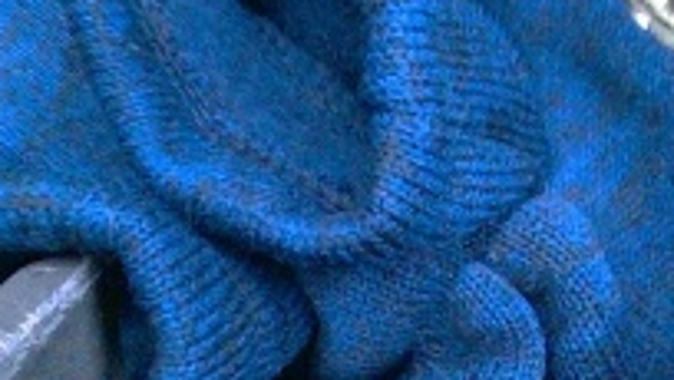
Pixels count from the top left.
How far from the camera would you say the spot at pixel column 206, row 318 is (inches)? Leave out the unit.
3.7
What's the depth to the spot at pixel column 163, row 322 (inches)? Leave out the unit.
3.3
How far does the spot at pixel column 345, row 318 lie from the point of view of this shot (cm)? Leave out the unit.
10.8
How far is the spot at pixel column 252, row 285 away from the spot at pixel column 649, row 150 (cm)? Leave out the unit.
7.1
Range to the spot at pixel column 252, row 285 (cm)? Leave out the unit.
10.6
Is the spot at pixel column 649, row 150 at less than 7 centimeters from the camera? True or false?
False
